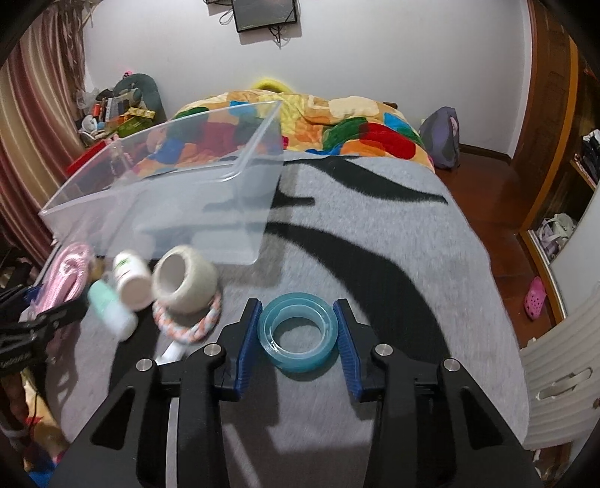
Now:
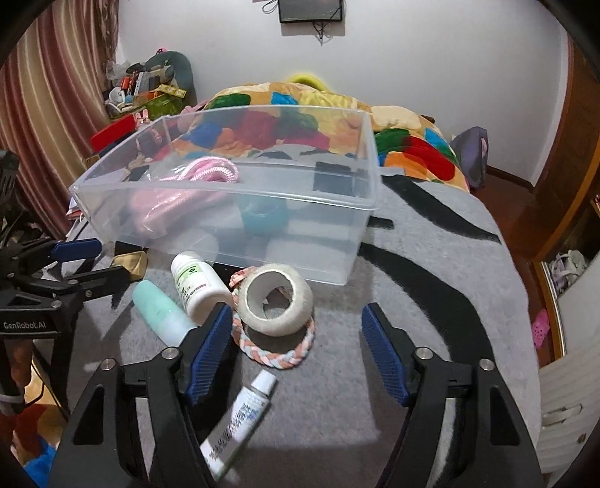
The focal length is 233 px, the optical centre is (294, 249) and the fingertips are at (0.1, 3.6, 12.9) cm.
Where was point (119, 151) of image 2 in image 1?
[84, 175]
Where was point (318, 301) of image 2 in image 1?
[229, 280]
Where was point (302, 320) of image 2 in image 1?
[202, 295]
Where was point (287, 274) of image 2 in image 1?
[185, 253]
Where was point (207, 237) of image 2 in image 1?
[146, 237]
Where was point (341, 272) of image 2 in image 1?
[249, 251]
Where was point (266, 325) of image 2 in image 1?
[167, 301]
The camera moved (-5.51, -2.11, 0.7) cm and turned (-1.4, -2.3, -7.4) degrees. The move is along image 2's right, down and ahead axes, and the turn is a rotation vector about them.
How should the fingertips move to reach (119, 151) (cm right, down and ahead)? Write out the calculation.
Match in image 1: (84, 175)
Lens distortion: too large to triangulate
Depth: about 18.2 cm
Right of the camera: about -18.9 cm
Down from the camera: about -10.6 cm
From the fingertips = (right, down, depth) - fingertips = (-18.9, -10.6, 18.2) - (0.1, 3.6, 12.9) = (-19.0, -14.2, 5.3) cm
Between the fingers? no
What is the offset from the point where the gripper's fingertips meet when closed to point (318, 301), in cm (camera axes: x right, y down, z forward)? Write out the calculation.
Match in image 1: (229, 280)
Lens distortion: small
Without the rotation = (229, 280) rotated by (1.4, 2.3, 7.4) degrees = (236, 266)
Parallax in x = 236 - 318 = -82 px
Pixels from centre = 236 - 294 = -58 px
Depth = (focal length * move right - pixels from centre * move ahead) / parallax = (233 * (-5.51) - (-58) * 0.7) / (-82) = (-1283.83 - (-40.6)) / (-82) = -1243.23 / (-82) = 15.2 cm
Right of the camera = (x - centre x) * depth / focal length = (318 - 294) * 15.2 / 233 = 1.6 cm
Down from the camera = (y - centre y) * depth / focal length = (301 - 249) * 15.2 / 233 = 3.4 cm
From the fingertips = (right, down, depth) - fingertips = (1.6, 3.4, 15.2) - (0.1, 3.6, 12.9) = (1.5, -0.2, 2.3) cm
Between the fingers? no
